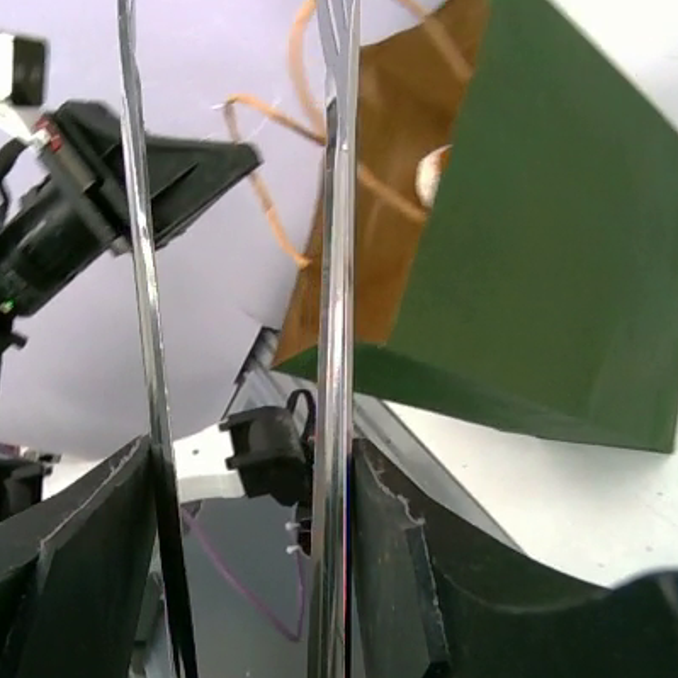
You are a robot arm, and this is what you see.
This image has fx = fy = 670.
- Along the line the hand is pointing, how far ahead of the fingertips does the bag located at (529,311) lie, in centimeters?
- About 17.3cm, forward only.
- How far sideways must you move the gripper to be aligned with the bag, in centimeters?
- From here, 13.9cm to the right.
